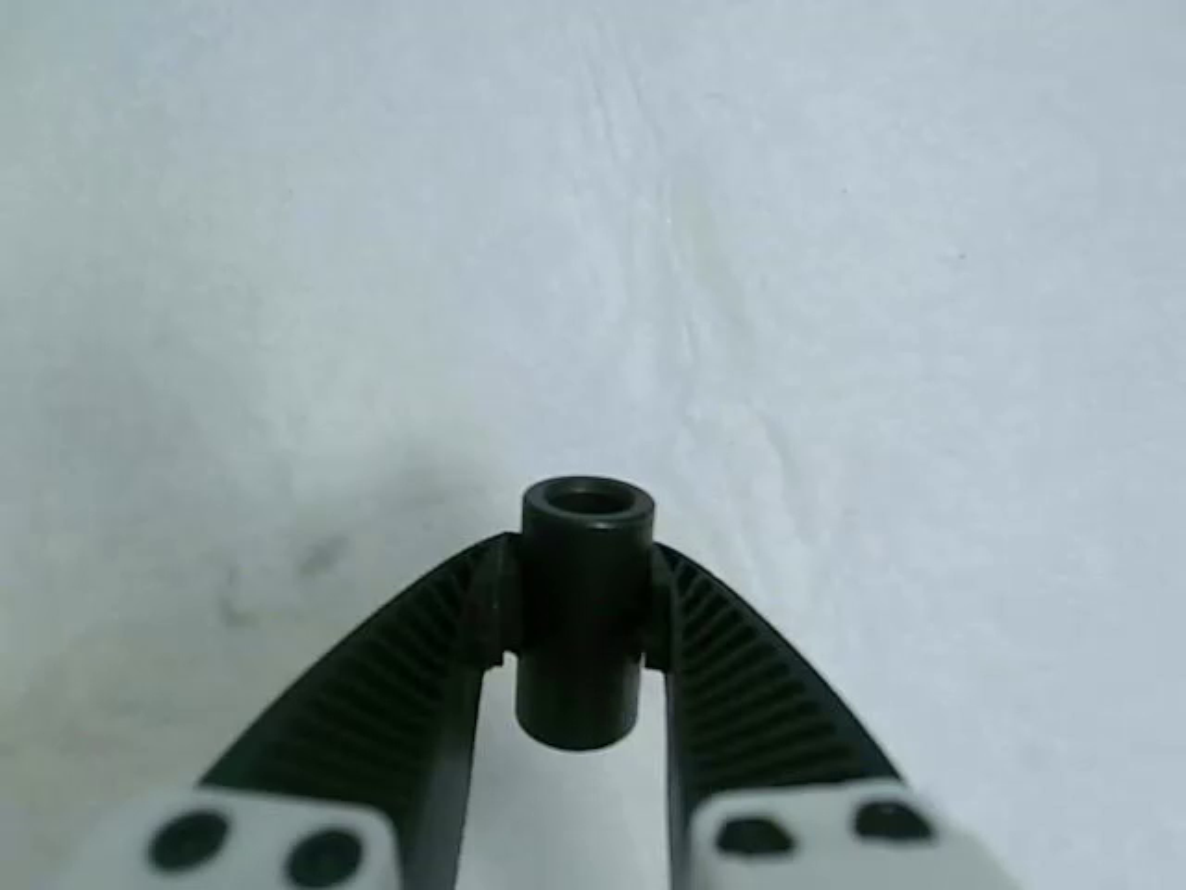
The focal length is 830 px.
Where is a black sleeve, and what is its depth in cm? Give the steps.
Pixel: (588, 559)
Edge pixels: (584, 750), (589, 477)
Apparent span = √((589 − 584)² + (750 − 477)²) = 273 px
Actual span ≈ 4.3 cm
Distance from the camera = focal length × actual span ÷ apparent span = 830 × 4.3 ÷ 273 = 13.1 cm
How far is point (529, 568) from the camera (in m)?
0.128
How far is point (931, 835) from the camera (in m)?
0.074
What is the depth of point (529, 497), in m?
0.131
